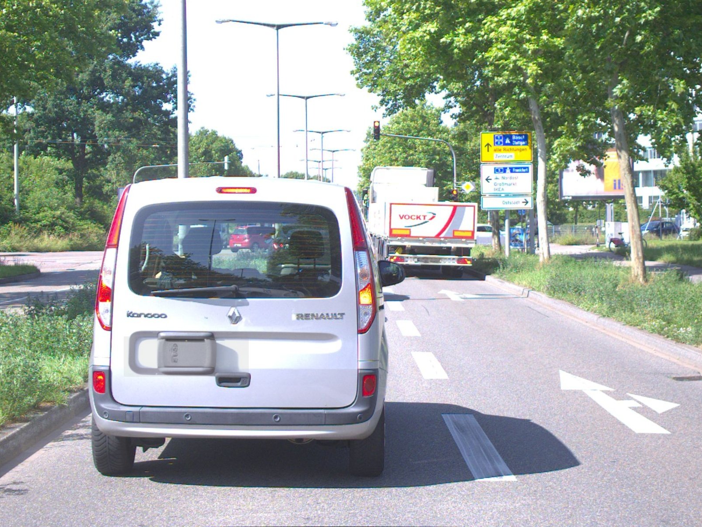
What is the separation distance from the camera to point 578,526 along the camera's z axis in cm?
767

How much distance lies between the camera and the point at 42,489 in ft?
27.6

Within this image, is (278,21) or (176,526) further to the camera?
(278,21)

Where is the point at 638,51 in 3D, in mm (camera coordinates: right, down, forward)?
(5515, -4044, 28942)

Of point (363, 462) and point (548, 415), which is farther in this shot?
point (548, 415)

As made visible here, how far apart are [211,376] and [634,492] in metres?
2.55

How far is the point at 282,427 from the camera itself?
799 centimetres

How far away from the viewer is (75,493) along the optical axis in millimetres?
8374

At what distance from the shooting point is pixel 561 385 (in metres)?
14.6

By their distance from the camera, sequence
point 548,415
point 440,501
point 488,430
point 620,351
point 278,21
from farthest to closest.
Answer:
point 278,21 > point 620,351 > point 548,415 > point 488,430 > point 440,501

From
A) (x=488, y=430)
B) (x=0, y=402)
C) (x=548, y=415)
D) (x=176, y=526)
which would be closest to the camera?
(x=176, y=526)

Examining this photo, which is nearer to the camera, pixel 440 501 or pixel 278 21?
pixel 440 501

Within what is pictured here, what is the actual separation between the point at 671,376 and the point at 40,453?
7.85 meters

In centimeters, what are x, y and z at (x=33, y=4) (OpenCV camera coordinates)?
(-974, -787, 4592)

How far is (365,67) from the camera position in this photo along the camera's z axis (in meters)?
59.1

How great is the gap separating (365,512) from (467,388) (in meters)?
6.15

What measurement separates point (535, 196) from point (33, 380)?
47669mm

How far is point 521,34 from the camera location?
1649 inches

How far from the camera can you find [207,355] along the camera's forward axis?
817 centimetres

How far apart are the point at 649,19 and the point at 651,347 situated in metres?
9.89

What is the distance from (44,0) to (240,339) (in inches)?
1495

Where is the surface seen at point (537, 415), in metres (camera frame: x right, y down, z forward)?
(1.51, 1.22, 12.21)

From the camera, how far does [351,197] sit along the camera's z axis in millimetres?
8193
